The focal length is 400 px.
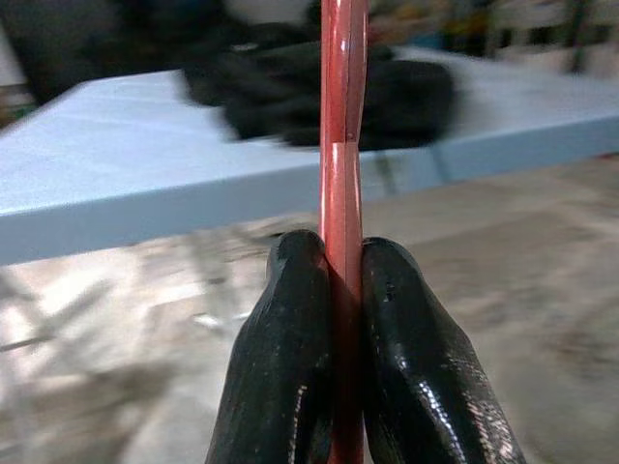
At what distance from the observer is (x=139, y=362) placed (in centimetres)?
102.5

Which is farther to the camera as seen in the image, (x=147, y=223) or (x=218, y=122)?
(x=218, y=122)

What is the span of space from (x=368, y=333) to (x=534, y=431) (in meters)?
0.964

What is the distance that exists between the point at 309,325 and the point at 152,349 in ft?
3.721

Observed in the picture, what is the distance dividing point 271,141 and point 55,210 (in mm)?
189

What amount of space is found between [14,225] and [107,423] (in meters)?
0.770

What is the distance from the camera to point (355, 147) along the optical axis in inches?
3.93

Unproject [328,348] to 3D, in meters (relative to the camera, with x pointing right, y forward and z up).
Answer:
(0.002, 0.062, -0.019)

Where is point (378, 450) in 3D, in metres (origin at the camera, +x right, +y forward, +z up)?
(0.010, 0.062, -0.035)

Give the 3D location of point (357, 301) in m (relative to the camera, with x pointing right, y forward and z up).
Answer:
(0.008, 0.078, -0.014)

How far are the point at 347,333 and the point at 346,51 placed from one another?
0.224 feet

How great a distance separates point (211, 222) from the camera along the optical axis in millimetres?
341

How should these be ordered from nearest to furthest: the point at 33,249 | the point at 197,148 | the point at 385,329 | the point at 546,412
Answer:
the point at 385,329
the point at 33,249
the point at 197,148
the point at 546,412

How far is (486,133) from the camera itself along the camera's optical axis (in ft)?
1.212

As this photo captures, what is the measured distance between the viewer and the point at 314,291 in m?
0.070

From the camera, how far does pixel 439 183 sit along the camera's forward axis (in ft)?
1.224

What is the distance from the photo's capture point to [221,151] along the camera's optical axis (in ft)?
1.207

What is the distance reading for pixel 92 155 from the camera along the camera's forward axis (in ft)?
1.296

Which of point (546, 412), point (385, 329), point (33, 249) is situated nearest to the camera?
point (385, 329)

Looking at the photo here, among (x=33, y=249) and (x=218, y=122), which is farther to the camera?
(x=218, y=122)

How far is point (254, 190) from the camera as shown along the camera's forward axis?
338mm

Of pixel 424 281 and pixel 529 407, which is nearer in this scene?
pixel 424 281

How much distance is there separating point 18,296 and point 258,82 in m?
0.792
